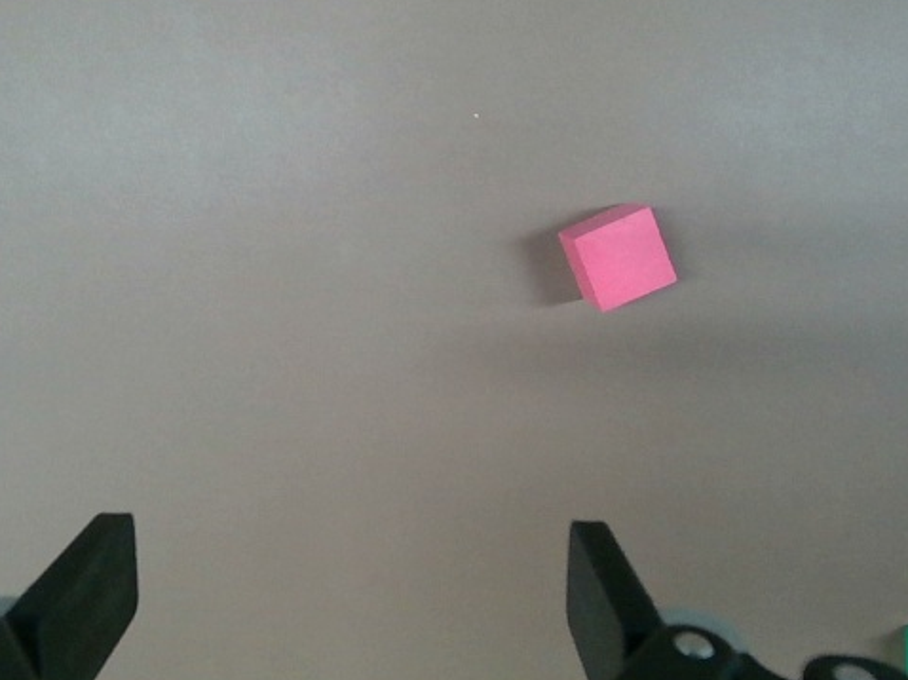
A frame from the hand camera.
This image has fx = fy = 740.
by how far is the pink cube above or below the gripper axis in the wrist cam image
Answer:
up 5.6 cm
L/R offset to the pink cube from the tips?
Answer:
right 16.5 cm
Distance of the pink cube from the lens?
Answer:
53.2 cm
